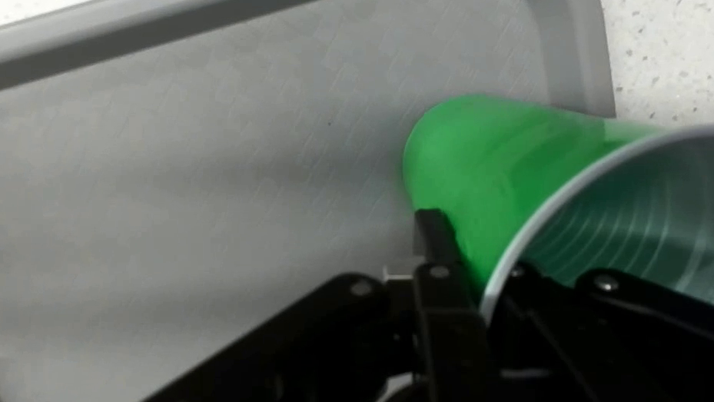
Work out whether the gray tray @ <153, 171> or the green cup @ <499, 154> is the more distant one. The gray tray
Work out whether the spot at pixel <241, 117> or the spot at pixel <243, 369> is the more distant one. The spot at pixel <241, 117>
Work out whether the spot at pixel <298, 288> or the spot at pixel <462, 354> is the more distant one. The spot at pixel <298, 288>
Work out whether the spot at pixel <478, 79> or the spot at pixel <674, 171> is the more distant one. The spot at pixel <478, 79>
